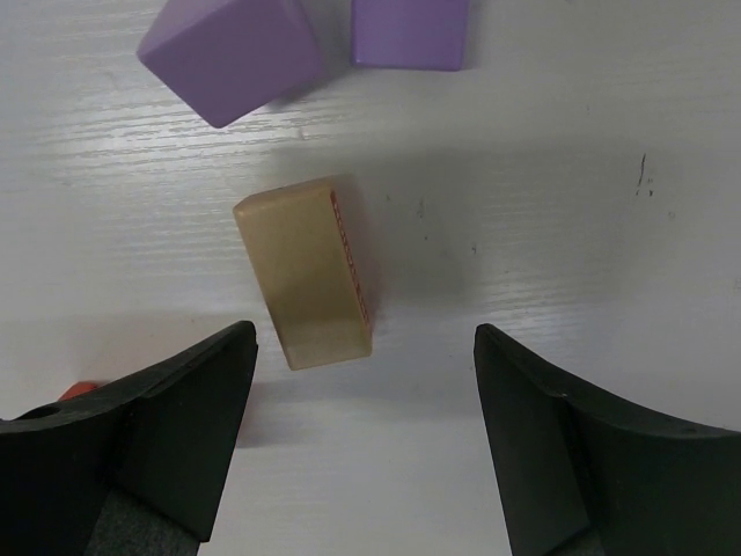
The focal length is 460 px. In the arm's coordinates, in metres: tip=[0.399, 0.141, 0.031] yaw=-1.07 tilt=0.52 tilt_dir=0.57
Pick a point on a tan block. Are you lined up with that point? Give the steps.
Tan block: pixel (303, 272)
Spot straight below the gripper: (363, 333)
Offset right in the image ≈ -0.018 m
Offset up in the image ≈ 0.021 m
Image right, in the arm's axes = (cos(yaw), sin(yaw)) = (cos(-1.07), sin(-1.07)) = (0.480, -0.877)
Image up, in the arm's axes = (-sin(yaw), cos(yaw)) = (0.877, 0.480)
Move = offset right × image right + offset up × image up = -0.018 × (0.480, -0.877) + 0.021 × (0.877, 0.480) = (0.010, 0.026) m
New position = tip + move = (0.399, 0.141) + (0.010, 0.026) = (0.409, 0.167) m
Distance to move = √(0.010² + 0.026²) = 0.028 m
Lined up (within 0.02 m)? 0.028 ≥ 0.02, so no
